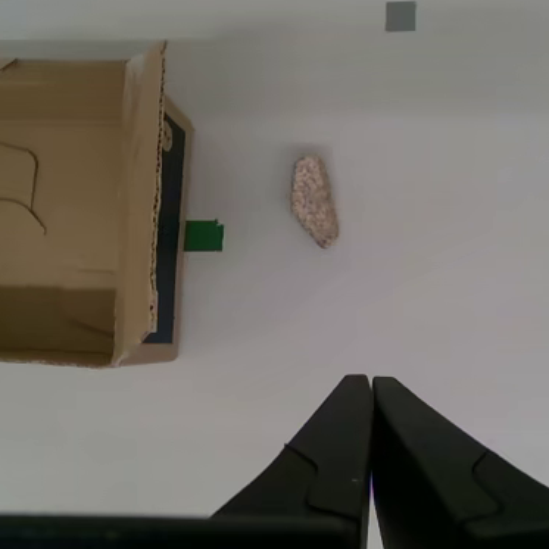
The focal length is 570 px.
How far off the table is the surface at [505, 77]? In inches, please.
0.0 inches.
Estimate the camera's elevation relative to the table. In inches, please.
17.2 inches.
